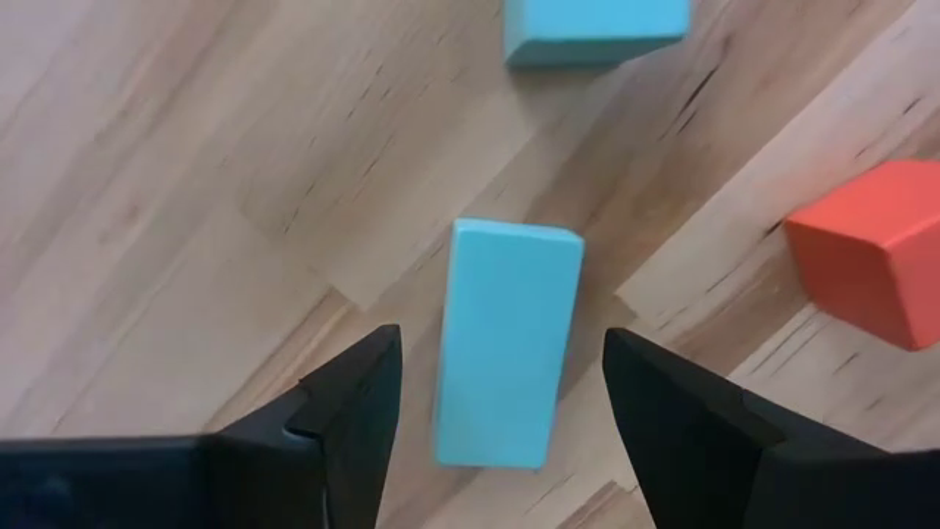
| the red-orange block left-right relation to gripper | Right. |
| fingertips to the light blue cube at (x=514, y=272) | Left: 0.1cm, up: 2.0cm and back: 0.2cm. |
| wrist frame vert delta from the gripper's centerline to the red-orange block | Up: 2.8cm. |
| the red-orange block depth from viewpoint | 9.9cm. |
